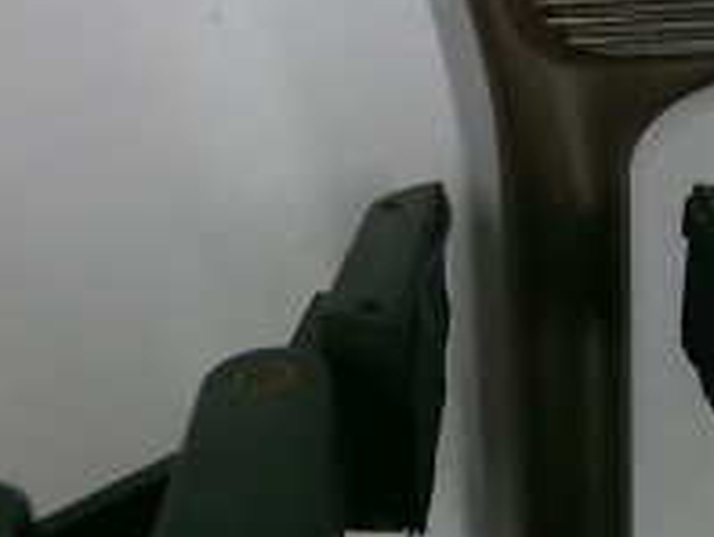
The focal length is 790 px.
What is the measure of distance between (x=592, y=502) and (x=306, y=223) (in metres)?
0.056

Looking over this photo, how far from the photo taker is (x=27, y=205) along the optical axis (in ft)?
0.394

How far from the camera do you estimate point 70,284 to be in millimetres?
124

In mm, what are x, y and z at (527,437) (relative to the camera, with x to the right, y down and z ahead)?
(22, 21, 99)

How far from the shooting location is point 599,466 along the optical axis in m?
0.098

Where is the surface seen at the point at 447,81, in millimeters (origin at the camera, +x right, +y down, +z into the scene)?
(13, -27, 113)

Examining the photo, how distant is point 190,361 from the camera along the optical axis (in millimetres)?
128

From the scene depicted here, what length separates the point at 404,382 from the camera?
0.072 m

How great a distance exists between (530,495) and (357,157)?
0.053 metres

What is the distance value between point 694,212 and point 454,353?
4.9 centimetres

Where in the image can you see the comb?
[588,186]

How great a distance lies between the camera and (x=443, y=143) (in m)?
0.116

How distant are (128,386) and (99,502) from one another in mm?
62

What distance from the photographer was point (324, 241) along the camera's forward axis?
12.1 cm

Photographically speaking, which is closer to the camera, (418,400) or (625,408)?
(418,400)

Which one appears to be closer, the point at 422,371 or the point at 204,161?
the point at 422,371

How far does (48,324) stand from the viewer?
0.126 meters

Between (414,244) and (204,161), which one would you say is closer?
(414,244)
